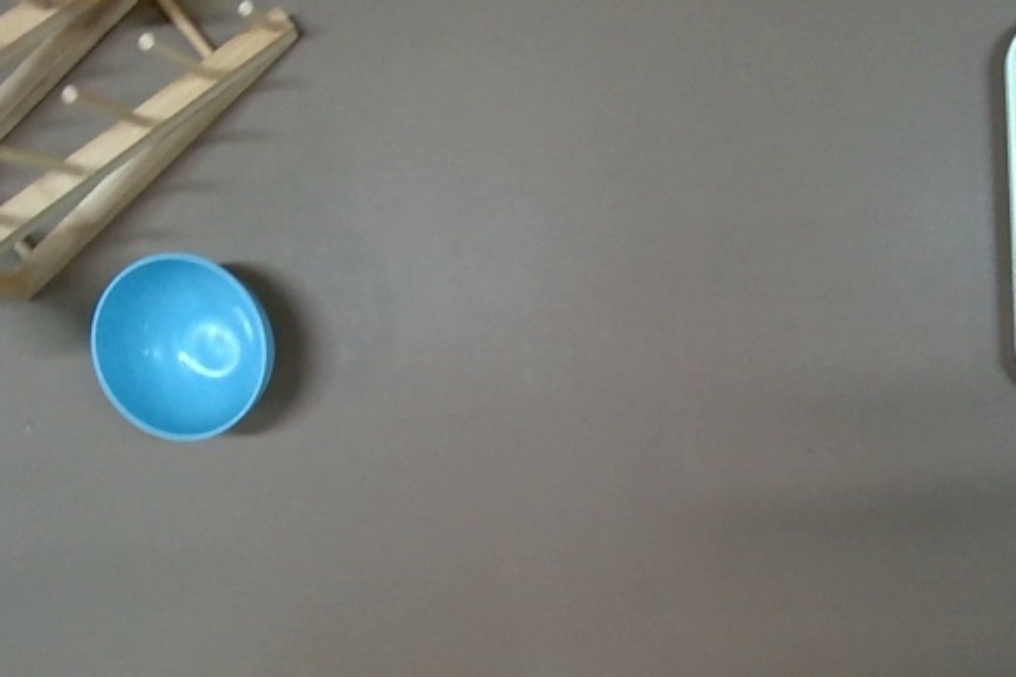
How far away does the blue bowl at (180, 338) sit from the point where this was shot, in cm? About 62.0 cm.
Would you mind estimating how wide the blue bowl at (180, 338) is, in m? About 0.133 m.
